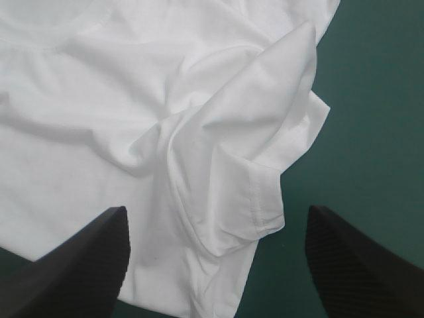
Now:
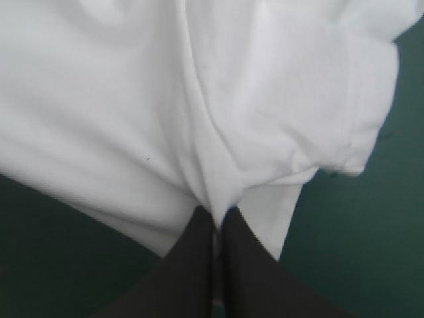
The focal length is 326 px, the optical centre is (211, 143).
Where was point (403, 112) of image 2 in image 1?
[294, 219]
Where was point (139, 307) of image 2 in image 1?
on the gripper
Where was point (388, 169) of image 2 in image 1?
[290, 258]
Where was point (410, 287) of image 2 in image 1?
out of view
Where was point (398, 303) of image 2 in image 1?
out of view
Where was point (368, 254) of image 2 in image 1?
out of view
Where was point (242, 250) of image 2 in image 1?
on the gripper
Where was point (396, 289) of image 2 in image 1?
out of view
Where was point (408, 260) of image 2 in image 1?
out of view
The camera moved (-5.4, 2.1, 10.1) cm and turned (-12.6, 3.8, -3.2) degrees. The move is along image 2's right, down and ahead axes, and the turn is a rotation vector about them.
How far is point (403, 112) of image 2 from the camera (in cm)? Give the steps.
Match in image 1: (294, 219)
Lens distortion: small
Corrected for the turn = (294, 219) rotated by (12.6, -3.8, 3.2) degrees = (267, 149)
Shift in x = 267 - 403 = -136 px
Pixels from centre = 267 - 211 = 56 px
Depth = (focal length * move right - pixels from centre * move ahead) / shift = (326 * (-5.4) - 56 * 10.1) / (-136) = (-1760.4 - 565.6) / (-136) = -2326 / (-136) = 17.1 cm
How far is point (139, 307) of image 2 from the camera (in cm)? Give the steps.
Match in image 1: it moves with the camera, so can't triangulate
Depth: about 6.2 cm
